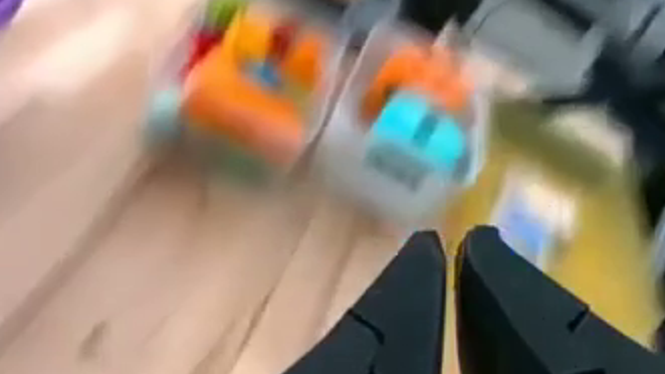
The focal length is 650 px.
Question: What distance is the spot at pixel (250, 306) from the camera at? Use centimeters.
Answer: Approximately 48 cm.

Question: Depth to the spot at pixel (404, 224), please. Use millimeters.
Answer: Approximately 593 mm.

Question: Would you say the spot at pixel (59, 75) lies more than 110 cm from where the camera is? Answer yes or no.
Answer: No.

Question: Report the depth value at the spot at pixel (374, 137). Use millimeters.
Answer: Approximately 539 mm.

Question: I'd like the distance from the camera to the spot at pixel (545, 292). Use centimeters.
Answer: Approximately 8 cm.

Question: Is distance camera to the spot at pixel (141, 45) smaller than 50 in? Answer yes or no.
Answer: Yes.

